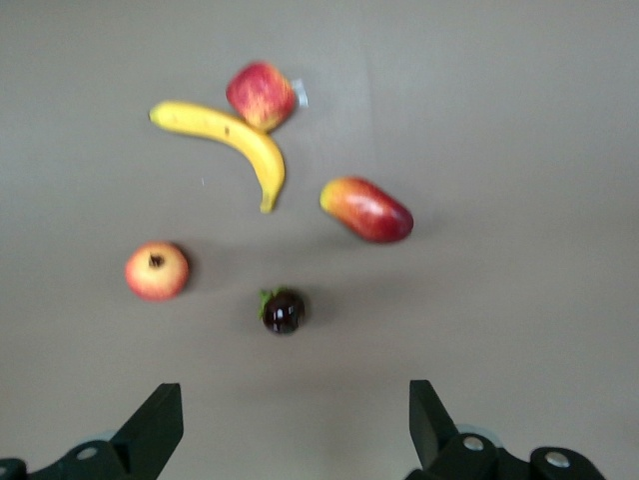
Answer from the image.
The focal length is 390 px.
**Looking at this photo, would you say the small dark round fruit at (285, 310) is nearer to the camera than the apple at (264, 95)? (Y/N)**
N

**how far away is the curved yellow banana at (232, 137) from the camera in this shot
(in m) Just the number.**
0.468

**What's farther from the viewpoint: the elongated red fruit at (368, 209) or pixel (42, 302)?**
pixel (42, 302)

**Distance of pixel (596, 60) from the lens in m? Just the number.**
0.468

**Depth of pixel (474, 404) minus depth of pixel (430, 171) in m? Just the number.**
0.077

**How far away does the dark pit at (157, 260) sit from the point where this was shot in m? Just the number.**
0.479

